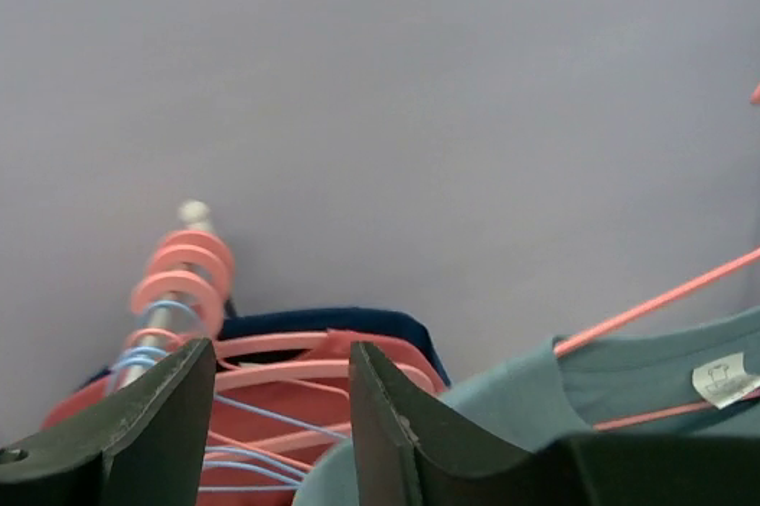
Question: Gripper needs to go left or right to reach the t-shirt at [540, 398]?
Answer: right

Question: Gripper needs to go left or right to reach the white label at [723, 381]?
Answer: right

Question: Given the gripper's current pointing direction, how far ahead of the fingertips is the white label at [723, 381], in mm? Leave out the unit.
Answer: 64

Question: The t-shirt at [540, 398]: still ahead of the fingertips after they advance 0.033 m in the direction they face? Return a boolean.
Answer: true

